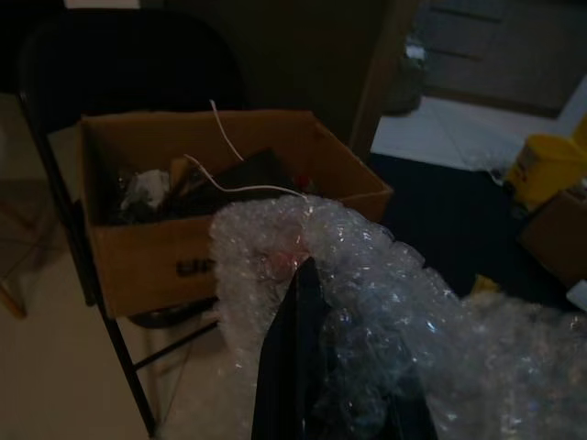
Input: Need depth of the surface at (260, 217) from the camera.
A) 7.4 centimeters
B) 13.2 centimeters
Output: B
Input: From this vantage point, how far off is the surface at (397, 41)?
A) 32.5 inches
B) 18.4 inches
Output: A
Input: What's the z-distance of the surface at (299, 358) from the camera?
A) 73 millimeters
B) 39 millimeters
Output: A
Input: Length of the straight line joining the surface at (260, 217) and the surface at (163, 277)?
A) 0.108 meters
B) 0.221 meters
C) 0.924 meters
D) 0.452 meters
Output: D
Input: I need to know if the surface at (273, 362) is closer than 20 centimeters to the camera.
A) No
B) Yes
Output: B
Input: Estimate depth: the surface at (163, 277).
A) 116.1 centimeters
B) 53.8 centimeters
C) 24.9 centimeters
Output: B
